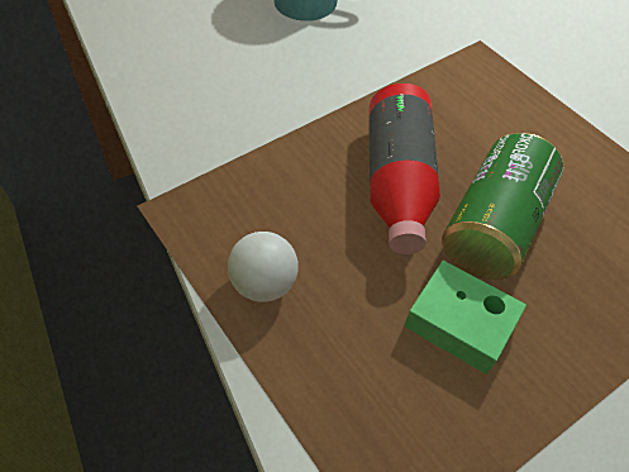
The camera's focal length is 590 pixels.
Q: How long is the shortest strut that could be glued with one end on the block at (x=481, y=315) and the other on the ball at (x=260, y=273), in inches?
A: about 3.6 inches
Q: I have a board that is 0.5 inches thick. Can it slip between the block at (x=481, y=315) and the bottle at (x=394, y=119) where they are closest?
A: yes
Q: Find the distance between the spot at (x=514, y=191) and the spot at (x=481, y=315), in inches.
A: about 4.1 inches
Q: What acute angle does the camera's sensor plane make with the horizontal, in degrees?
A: about 36 degrees
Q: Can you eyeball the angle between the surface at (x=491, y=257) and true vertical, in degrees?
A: about 0 degrees
